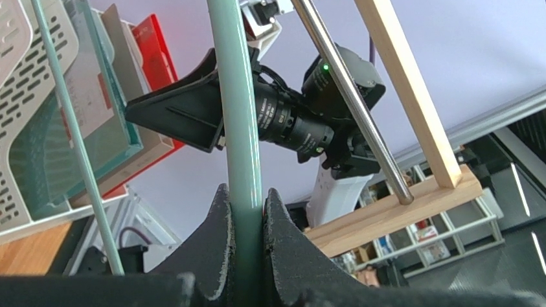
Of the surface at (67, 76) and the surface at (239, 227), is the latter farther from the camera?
No

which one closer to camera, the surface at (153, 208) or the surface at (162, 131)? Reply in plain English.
The nearer one is the surface at (162, 131).

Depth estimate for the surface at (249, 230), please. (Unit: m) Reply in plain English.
It's roughly 0.10 meters from the lens.

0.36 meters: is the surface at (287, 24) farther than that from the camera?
Yes

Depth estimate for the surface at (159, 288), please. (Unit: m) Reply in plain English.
I'd say 0.03 meters.

